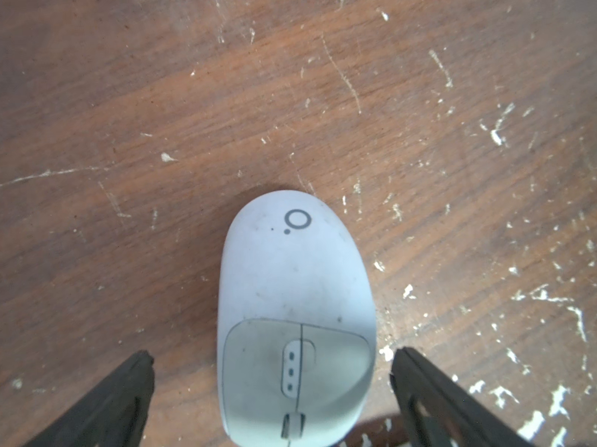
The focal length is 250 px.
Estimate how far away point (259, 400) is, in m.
0.09
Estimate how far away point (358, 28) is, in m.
0.13
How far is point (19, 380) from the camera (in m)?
0.11
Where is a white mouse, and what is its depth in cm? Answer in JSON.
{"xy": [296, 306], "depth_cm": 8.9}
